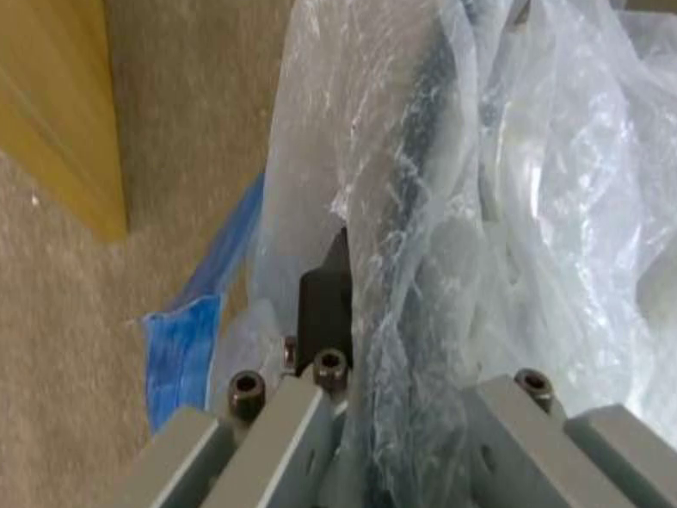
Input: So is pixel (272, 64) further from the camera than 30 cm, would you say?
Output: yes
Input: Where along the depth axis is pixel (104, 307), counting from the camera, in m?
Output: about 0.443 m
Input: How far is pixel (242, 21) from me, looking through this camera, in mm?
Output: about 540 mm
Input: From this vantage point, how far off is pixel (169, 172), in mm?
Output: about 485 mm
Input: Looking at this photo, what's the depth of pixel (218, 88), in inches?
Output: about 20.3 in
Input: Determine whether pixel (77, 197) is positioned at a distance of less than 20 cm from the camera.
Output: no
